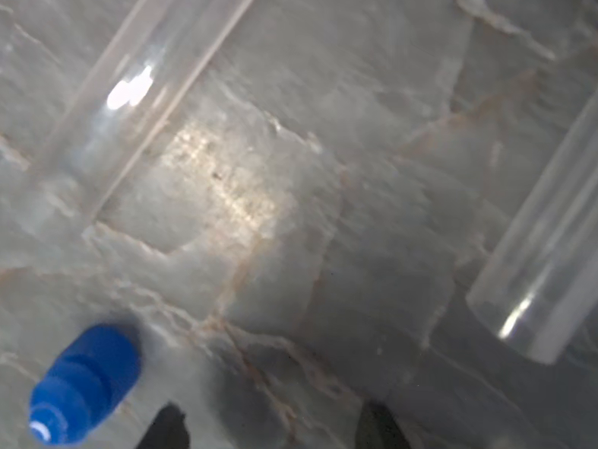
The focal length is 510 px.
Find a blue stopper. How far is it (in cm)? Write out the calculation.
Pixel: (90, 377)
Opposite edges: (53, 364), (112, 411)
Apparent span = √((112 − 53)² + (411 − 364)²) = 75 px
Actual span ≈ 1.4 cm
Depth = focal length × actual span / apparent span = 510 × 1.4 / 75 = 9.5 cm
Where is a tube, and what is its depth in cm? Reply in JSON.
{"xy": [565, 231], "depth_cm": 8.6}
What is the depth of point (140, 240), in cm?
10.5
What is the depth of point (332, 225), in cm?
9.6
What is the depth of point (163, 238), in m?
0.104
